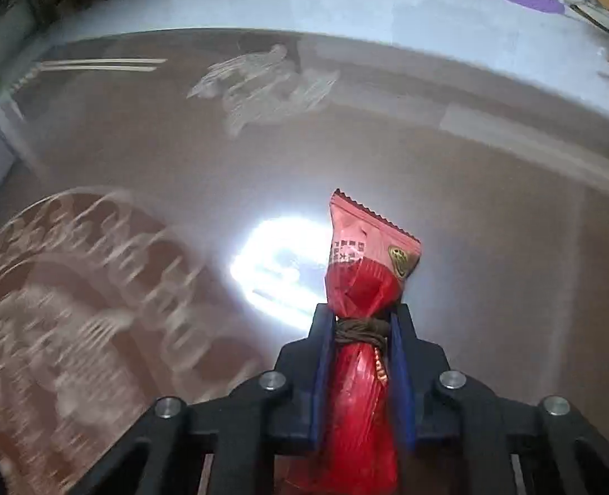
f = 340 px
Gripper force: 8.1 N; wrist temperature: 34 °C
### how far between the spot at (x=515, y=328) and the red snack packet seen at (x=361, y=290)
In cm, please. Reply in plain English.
Straight-line distance, the spot at (x=515, y=328) to the red snack packet seen at (x=361, y=290): 6.7 cm.

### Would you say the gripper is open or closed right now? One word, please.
Closed

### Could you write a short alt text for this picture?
A black robotic gripper holds a shiny red packet above a glossy brown table.

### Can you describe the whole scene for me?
A black two-fingered gripper holds a red wrapper with a brown band around its middle. Beneath it is a shiny brown tabletop with a curved edge and pale decorative patterns, and a bright patch of light reflects off the surface. A light-coloured area is visible beyond the table.

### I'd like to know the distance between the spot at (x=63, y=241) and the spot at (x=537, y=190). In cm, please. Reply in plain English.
As the crow flies, the spot at (x=63, y=241) to the spot at (x=537, y=190) is 27.3 cm.

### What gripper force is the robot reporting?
8.1 N

